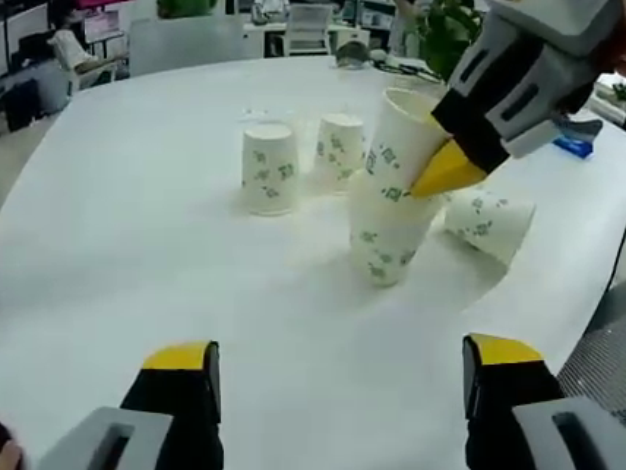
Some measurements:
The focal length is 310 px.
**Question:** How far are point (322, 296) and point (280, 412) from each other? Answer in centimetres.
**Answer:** ~10.5cm

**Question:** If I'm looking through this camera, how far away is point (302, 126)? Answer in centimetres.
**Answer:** ~52.0cm

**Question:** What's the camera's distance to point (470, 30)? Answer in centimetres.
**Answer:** ~58.4cm

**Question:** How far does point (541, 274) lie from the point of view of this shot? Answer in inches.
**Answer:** ~10.7in

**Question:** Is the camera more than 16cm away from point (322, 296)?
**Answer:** Yep

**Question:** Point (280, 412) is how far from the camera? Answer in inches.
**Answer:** ~7.2in

